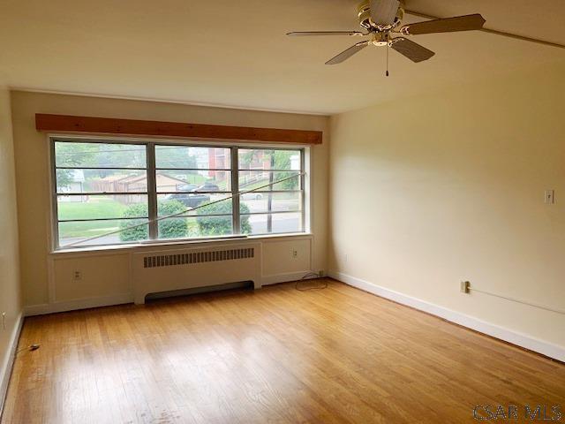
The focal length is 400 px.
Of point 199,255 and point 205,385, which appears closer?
point 205,385

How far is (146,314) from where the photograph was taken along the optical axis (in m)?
4.29

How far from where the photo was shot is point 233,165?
5.25 meters

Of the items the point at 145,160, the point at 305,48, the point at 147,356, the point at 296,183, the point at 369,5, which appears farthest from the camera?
the point at 296,183

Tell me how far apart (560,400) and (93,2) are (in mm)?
3619

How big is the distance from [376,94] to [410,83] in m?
0.50

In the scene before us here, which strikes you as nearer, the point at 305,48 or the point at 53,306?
the point at 305,48

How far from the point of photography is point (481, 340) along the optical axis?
11.7 ft

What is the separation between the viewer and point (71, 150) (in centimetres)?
440

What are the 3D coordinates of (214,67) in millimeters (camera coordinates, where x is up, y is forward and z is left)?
(1164, 3225, 545)

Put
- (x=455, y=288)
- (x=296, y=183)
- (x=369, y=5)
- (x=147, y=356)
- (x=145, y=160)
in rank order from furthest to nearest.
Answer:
(x=296, y=183)
(x=145, y=160)
(x=455, y=288)
(x=147, y=356)
(x=369, y=5)

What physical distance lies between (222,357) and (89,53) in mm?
2501

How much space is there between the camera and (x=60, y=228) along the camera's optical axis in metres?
4.38

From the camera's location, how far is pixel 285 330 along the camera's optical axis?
3.82 m

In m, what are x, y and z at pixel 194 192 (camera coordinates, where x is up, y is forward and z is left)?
(0.25, 5.04, 1.11)

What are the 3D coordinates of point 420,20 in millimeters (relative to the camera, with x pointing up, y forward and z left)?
(1110, 2322, -803)

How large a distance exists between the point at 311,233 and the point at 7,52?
13.2 feet

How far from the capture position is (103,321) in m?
4.04

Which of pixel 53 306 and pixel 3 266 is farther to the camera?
pixel 53 306

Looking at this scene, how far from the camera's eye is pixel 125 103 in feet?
14.7

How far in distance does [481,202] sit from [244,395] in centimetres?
269

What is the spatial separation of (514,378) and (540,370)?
0.29 m

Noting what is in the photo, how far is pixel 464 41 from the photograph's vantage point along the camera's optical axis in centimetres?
261
